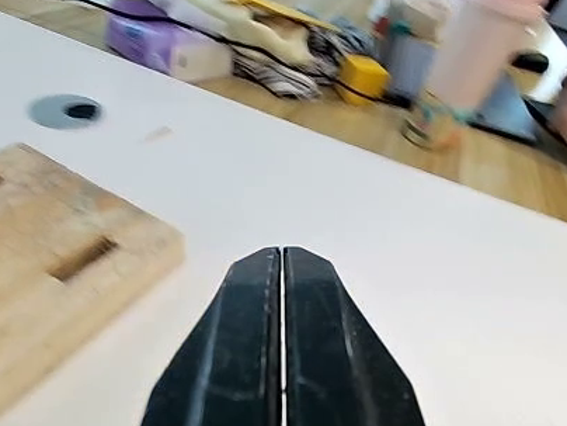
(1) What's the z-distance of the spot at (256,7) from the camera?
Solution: 55.8 cm.
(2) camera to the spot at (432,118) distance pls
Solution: 50.3 cm.
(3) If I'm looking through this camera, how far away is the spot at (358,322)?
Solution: 6.6 cm.
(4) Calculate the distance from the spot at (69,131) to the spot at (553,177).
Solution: 56.2 cm.
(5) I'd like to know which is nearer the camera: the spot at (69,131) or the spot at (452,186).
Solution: The spot at (69,131).
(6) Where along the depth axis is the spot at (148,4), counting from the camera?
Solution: 51.9 cm.
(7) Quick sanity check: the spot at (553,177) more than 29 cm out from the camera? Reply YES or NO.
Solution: YES.
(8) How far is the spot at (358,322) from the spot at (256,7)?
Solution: 56.4 cm.
